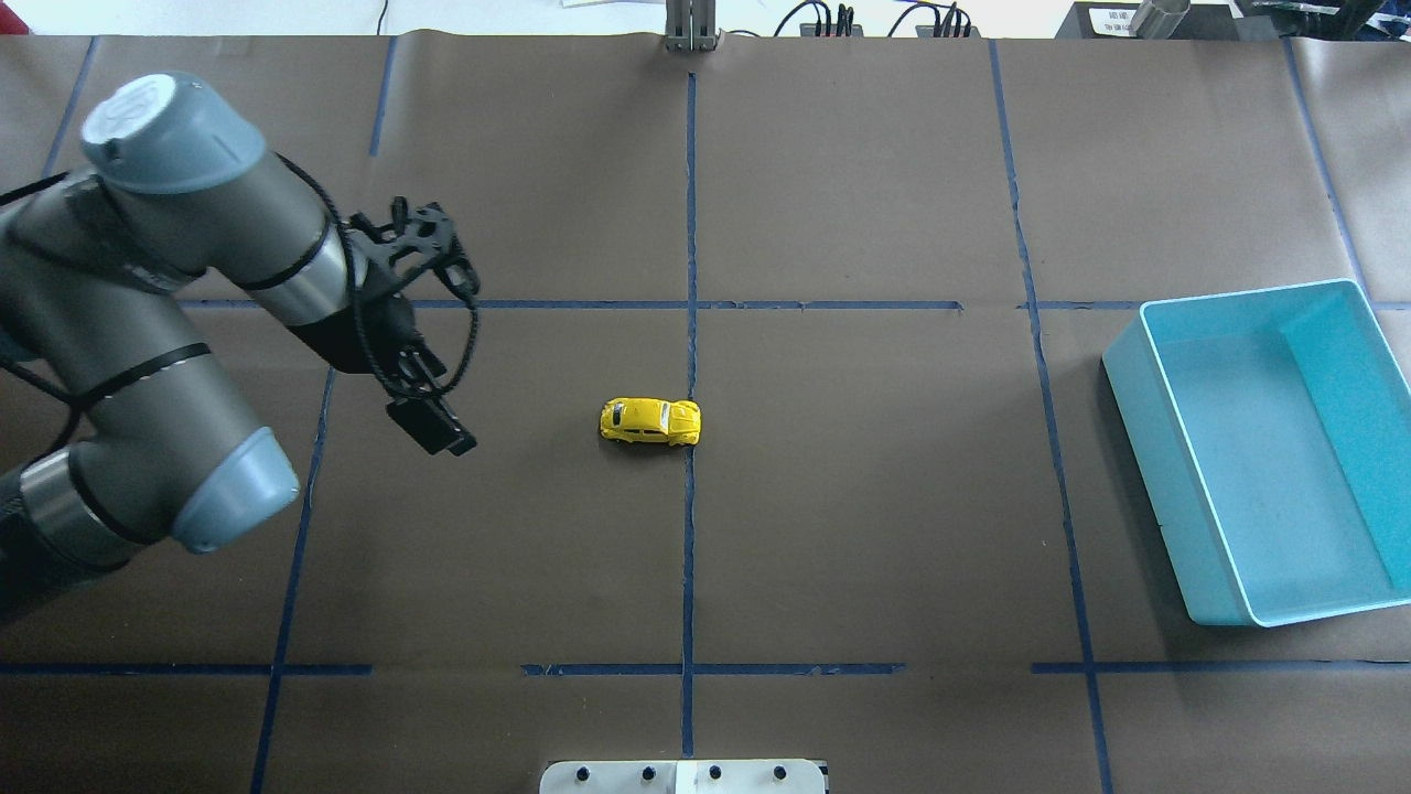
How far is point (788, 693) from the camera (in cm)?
75.0
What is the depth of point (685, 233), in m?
0.93
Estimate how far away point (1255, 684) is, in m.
0.76
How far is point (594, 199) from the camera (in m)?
0.95
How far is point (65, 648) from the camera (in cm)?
75.5
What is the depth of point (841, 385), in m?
0.86
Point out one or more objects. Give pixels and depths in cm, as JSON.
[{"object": "aluminium frame post", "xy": [689, 24], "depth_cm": 98.9}, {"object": "silver metal cylinder weight", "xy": [1155, 19], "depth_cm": 107.8}, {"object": "black power strip", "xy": [954, 25], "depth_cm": 112.6}, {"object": "white pedestal column base", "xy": [618, 775], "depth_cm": 70.8}]
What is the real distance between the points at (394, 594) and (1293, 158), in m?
1.19
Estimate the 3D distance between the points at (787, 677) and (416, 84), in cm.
85.1
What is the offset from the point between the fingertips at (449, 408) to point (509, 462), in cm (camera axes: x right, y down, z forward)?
1.6, 6.0, 14.5
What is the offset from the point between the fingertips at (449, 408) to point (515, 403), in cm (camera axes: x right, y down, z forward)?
1.6, -0.3, 17.1
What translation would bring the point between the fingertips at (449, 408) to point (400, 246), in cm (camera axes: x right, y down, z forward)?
1.3, -11.6, -14.0
